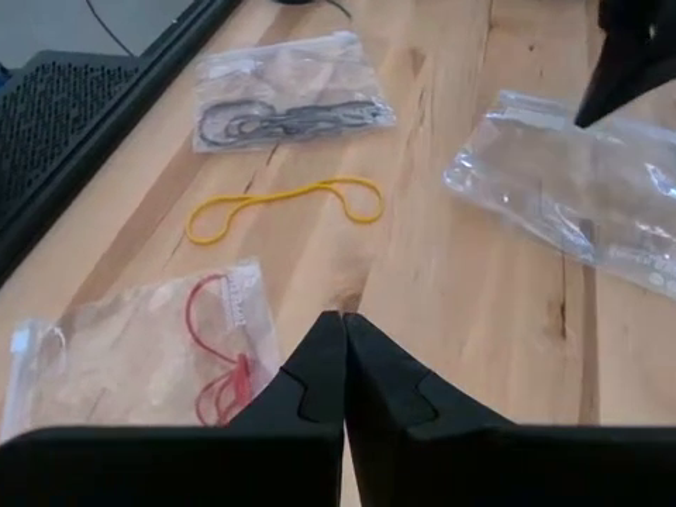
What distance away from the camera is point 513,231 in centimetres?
30.9

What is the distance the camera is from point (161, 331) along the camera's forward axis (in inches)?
10.27

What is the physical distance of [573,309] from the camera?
0.274m

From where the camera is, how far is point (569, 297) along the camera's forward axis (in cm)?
27.9

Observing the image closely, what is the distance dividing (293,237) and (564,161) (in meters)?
0.208

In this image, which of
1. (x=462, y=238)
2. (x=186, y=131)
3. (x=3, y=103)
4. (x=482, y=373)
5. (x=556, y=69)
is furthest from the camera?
(x=3, y=103)

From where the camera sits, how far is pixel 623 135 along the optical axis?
365mm

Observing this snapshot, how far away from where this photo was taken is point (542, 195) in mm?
328

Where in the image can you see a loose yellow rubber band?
(282,197)

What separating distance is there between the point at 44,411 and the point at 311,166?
9.24 inches

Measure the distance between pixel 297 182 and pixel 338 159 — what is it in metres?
0.038

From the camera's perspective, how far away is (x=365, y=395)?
0.252 feet

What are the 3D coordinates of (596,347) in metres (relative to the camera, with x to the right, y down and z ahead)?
(0.141, 0.051, 0.260)

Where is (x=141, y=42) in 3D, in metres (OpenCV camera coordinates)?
(-0.851, -0.913, 1.908)

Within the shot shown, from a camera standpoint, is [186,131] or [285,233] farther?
[186,131]

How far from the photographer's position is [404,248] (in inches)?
11.81

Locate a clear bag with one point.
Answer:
(135,358)

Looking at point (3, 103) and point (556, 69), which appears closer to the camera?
point (556, 69)

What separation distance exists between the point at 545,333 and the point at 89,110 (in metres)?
0.656
